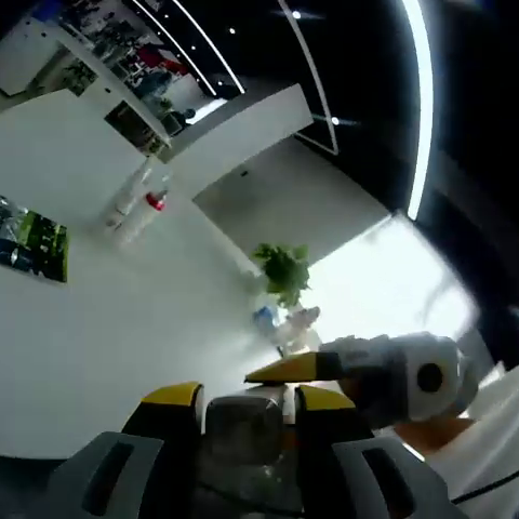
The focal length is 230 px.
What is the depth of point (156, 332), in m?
0.38
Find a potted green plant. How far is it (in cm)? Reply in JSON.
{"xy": [284, 265], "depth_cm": 123.2}
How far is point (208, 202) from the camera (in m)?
3.52
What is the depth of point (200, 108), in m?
4.13
